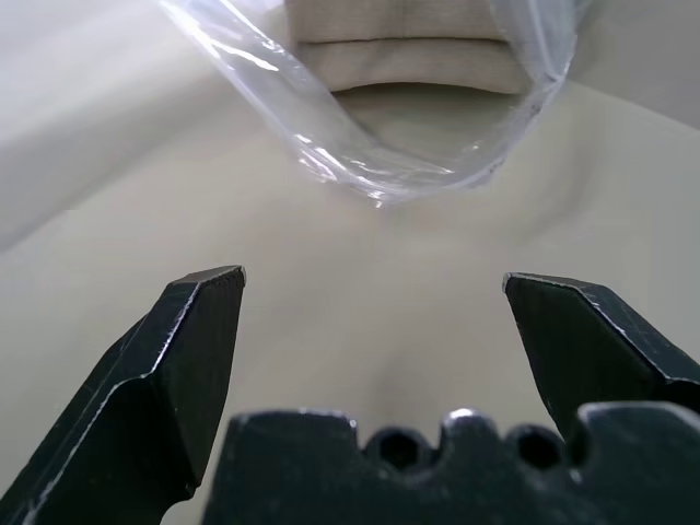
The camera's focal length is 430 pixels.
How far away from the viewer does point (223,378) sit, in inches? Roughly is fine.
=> approx. 3 in
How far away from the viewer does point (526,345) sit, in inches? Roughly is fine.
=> approx. 4 in
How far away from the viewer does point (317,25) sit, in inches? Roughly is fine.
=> approx. 8 in
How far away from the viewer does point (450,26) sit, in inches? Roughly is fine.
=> approx. 7 in
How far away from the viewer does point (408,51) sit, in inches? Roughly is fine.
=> approx. 8 in
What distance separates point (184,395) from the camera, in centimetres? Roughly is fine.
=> approx. 6 cm
